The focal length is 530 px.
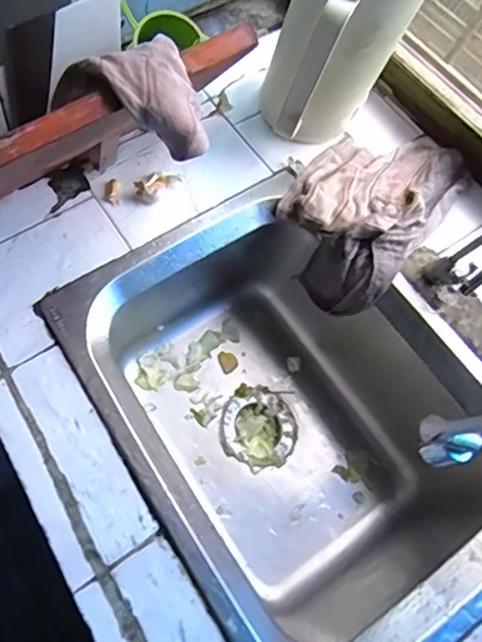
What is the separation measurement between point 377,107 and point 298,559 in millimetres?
623

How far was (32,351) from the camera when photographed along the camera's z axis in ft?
1.867

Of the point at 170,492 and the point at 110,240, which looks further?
the point at 110,240

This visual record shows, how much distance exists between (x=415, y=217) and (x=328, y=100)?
17.8 cm

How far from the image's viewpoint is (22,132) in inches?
15.24

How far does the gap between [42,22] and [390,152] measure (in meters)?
0.481

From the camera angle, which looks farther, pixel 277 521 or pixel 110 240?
pixel 277 521

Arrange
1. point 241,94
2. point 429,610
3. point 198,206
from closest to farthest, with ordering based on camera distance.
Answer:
point 429,610 < point 198,206 < point 241,94

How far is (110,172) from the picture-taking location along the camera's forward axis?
661 millimetres

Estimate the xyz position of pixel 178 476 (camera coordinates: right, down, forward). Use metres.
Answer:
(-0.070, 0.159, 0.571)

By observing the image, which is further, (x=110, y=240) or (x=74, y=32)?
(x=110, y=240)

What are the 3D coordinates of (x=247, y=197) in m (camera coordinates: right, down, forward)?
(0.004, -0.162, 0.676)

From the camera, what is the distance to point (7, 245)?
1.962ft

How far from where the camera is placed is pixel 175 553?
535 mm

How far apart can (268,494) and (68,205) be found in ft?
1.577

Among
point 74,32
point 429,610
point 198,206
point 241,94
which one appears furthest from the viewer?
point 241,94

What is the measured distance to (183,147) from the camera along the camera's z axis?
1.464 ft

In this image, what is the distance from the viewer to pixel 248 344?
841 millimetres

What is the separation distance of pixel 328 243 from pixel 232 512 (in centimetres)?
38.6

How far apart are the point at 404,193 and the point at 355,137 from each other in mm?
105

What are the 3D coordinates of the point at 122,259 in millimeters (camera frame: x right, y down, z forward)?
(-146, -77, 623)

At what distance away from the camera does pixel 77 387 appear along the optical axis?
1.853 ft

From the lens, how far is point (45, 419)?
1.791 ft
